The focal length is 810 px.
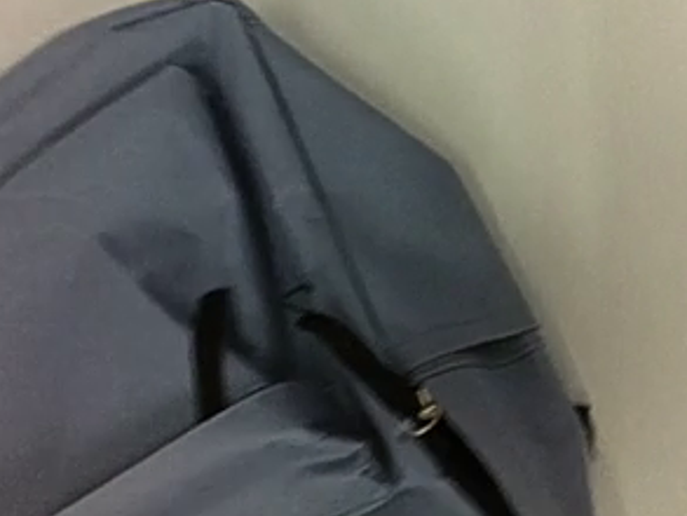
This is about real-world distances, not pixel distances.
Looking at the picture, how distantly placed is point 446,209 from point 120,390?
0.144 metres

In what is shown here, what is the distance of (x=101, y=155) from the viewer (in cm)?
33.7

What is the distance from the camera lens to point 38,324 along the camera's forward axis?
328 millimetres

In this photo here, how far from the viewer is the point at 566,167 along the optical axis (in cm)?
30.8

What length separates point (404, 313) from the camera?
0.261m

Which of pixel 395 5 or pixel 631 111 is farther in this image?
pixel 395 5

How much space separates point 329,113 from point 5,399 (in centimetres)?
19.0

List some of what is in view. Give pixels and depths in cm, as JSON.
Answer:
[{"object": "bag", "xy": [184, 397], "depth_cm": 29.3}]

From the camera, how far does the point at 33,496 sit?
1.066 ft

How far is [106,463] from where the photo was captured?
0.307m

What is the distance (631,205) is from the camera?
11.51 inches

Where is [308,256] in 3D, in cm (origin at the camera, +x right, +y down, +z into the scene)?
(-1.2, 0.0, 27.9)

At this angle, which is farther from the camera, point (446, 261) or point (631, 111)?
point (631, 111)

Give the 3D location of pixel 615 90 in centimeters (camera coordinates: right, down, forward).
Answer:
(11.0, -6.8, 31.1)

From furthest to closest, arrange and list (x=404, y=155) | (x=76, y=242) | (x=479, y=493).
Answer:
(x=76, y=242) → (x=404, y=155) → (x=479, y=493)

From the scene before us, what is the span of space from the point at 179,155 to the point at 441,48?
0.412 ft

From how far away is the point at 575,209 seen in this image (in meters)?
0.301

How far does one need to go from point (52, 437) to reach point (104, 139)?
0.128m
